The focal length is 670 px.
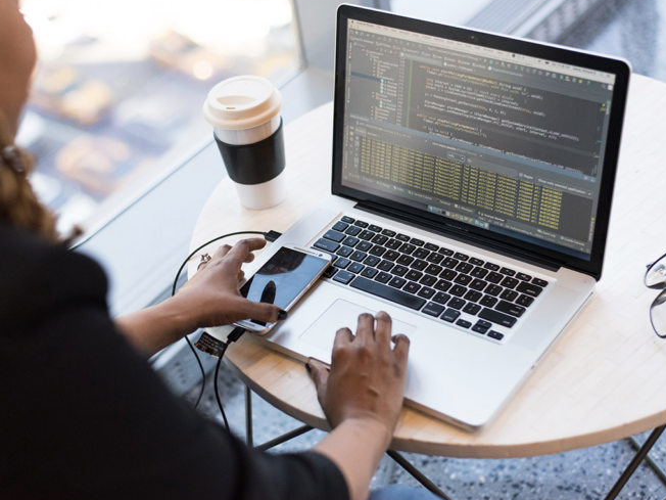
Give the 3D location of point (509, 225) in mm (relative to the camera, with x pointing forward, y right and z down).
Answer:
(994, 260, -36)

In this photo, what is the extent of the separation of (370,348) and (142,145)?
1.28 m

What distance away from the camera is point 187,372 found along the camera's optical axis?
178 cm

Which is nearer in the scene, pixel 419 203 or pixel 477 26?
pixel 419 203

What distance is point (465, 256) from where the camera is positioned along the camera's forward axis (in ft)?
3.28

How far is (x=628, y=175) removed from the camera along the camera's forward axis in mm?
1139

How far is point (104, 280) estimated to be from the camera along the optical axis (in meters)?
0.54

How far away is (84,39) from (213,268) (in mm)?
1012

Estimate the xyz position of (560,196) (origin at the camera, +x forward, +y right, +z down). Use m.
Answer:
(0.92, 0.31, -0.07)

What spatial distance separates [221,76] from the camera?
2027mm

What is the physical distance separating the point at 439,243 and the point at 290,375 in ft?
1.03

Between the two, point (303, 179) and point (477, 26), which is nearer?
point (303, 179)

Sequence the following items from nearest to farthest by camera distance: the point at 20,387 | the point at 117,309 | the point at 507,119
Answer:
the point at 20,387 → the point at 507,119 → the point at 117,309

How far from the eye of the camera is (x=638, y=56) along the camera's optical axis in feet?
8.69

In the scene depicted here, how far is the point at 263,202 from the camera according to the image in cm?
118

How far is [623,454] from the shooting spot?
1461 mm

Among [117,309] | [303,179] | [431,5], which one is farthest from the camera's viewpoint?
[431,5]

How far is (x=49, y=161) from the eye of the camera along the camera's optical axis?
171cm

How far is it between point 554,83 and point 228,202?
2.02 feet

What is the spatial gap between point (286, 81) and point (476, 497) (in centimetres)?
134

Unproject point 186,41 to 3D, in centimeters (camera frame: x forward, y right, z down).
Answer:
(193, -43, -61)

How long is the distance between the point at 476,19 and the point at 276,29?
0.80 meters

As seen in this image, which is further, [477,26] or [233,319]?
[477,26]
